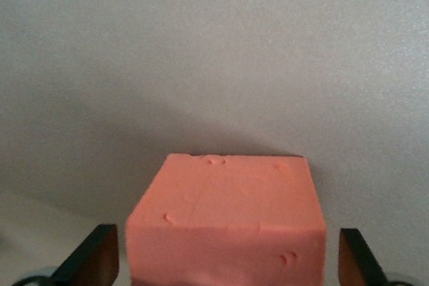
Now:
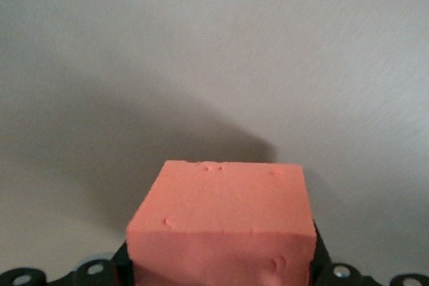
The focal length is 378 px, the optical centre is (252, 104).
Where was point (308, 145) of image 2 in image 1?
[367, 79]
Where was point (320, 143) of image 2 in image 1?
[382, 74]
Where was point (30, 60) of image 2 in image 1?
[37, 17]
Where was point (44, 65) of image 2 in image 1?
[53, 21]
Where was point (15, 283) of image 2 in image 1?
on the gripper
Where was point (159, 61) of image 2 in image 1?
out of view
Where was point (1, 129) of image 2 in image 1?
[17, 101]
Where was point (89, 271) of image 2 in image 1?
on the gripper
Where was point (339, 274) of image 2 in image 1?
on the gripper
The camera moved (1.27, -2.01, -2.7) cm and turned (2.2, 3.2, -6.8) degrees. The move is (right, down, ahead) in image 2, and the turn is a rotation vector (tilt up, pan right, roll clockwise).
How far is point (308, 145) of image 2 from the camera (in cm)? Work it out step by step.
In image 1: (367, 79)
Lens distortion: small
Without the rotation = (367, 79) rotated by (-2.2, -3.2, 6.8) degrees = (345, 106)
Disparity in y = 106 - 145 = -39 px
Pixels from centre = 106 - 104 = 2 px
Depth = (focal length * move down - pixels from centre * move ahead) / disparity = (378 * (-2.01) - 2 * (-2.7)) / (-39) = (-759.78 - (-5.4)) / (-39) = -754.38 / (-39) = 19.3 cm
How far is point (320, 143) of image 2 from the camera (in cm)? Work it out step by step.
In image 1: (382, 74)
Lens distortion: small
Without the rotation = (382, 74) rotated by (-2.2, -3.2, 6.8) degrees = (360, 103)
Disparity in x = 360 - 320 = 40 px
Pixels from centre = 360 - 252 = 108 px
Depth = (focal length * move right - pixels from centre * move ahead) / disparity = (378 * 1.27 - 108 * (-2.7)) / 40 = (480.06 - (-291.6)) / 40 = 771.66 / 40 = 19.3 cm
